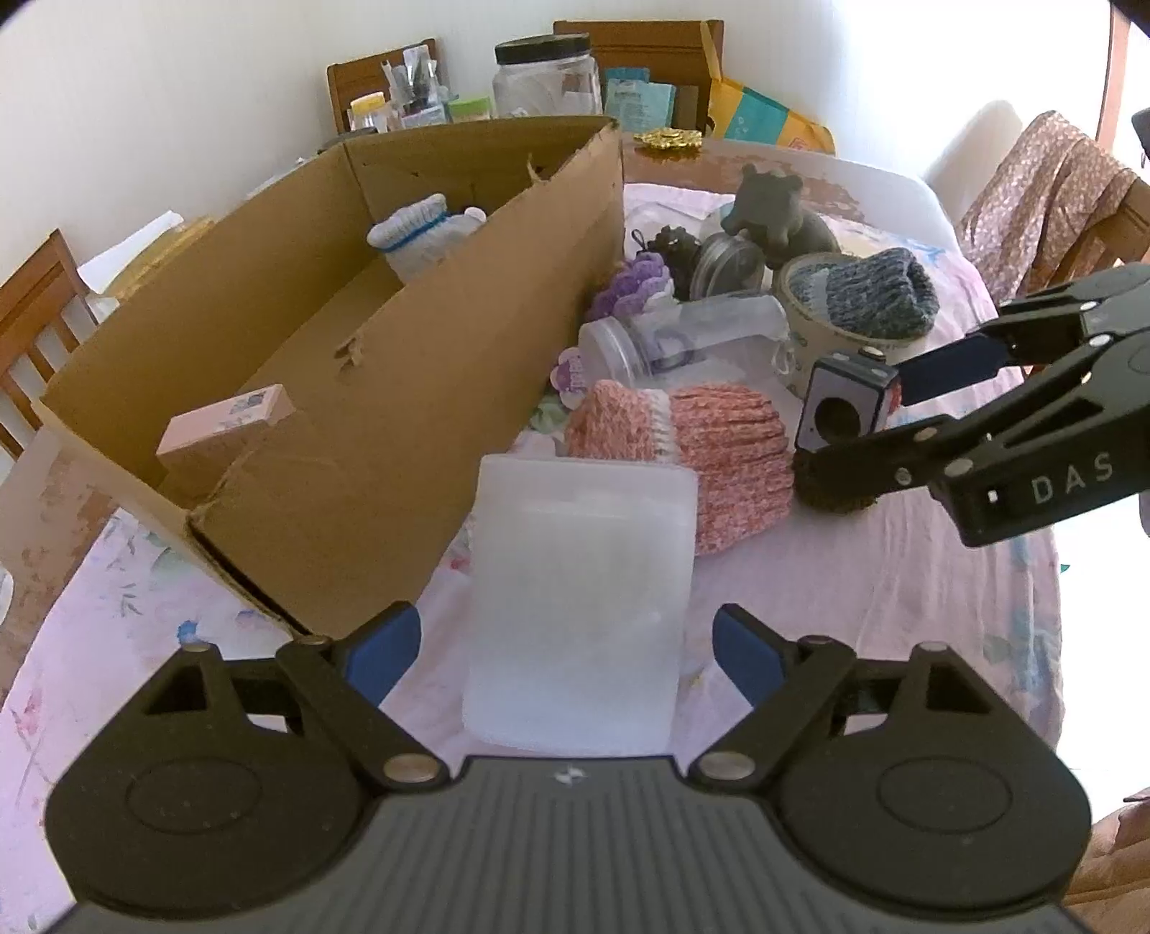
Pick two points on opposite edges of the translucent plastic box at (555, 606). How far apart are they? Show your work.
Actual span: about 5.9 cm
Endpoints: (469, 601), (685, 615)
Span in the image = sqrt((685 - 469)^2 + (615 - 601)^2) = 216 px
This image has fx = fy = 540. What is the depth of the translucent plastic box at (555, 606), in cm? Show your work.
Distance from the camera = focal length * actual span / span in the image = 540 * 5.9 / 216 = 14.8 cm
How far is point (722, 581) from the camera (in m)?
0.19
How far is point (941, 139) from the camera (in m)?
0.75
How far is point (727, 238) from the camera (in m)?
0.25
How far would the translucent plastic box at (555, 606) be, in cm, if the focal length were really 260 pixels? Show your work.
Distance from the camera = focal length * actual span / span in the image = 260 * 5.9 / 216 = 7.1 cm
